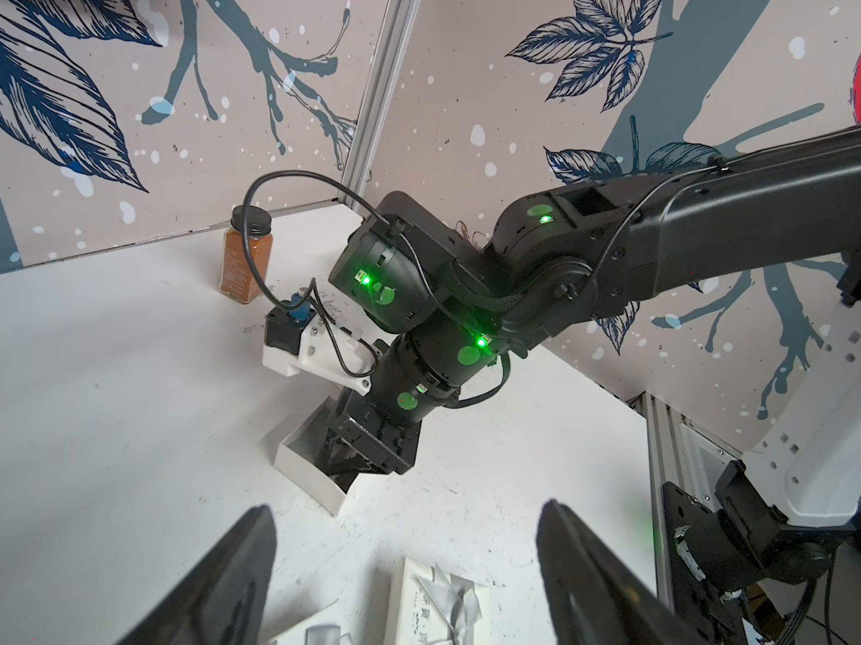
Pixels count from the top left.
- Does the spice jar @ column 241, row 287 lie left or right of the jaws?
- Left, I think.
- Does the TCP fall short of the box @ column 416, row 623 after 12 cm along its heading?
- Nope
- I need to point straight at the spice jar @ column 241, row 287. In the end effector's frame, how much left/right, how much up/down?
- Go 20.1 cm to the left and 8.4 cm down.
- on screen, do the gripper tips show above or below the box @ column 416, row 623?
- The gripper tips appear above the box @ column 416, row 623 in the photo.
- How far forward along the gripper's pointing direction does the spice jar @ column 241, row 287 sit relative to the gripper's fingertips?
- Close to 34.9 cm.
